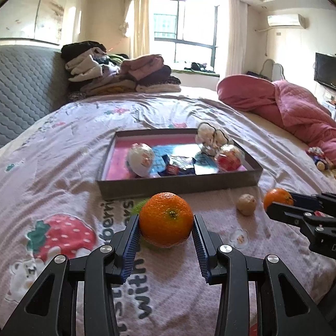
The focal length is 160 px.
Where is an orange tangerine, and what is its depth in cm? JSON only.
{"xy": [166, 220], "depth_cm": 10.0}
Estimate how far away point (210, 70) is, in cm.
263.3
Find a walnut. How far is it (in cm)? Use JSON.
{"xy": [247, 204], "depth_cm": 21.4}
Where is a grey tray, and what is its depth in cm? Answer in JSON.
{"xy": [178, 187], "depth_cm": 25.3}
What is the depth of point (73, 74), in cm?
94.0
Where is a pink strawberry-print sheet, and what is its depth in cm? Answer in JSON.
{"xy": [54, 181], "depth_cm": 26.5}
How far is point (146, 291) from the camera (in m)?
0.14
